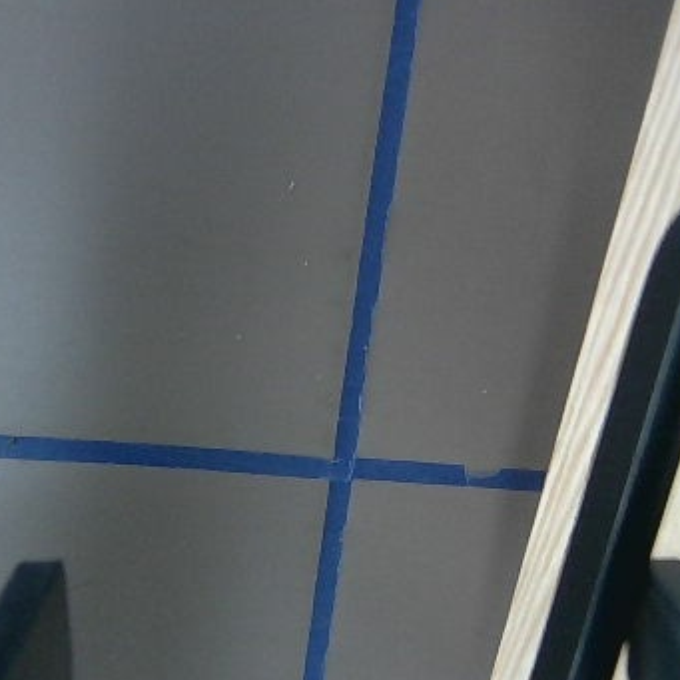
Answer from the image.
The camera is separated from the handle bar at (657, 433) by five inches.
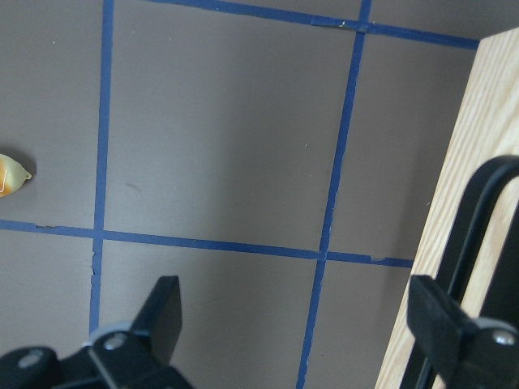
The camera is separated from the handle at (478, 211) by six inches.
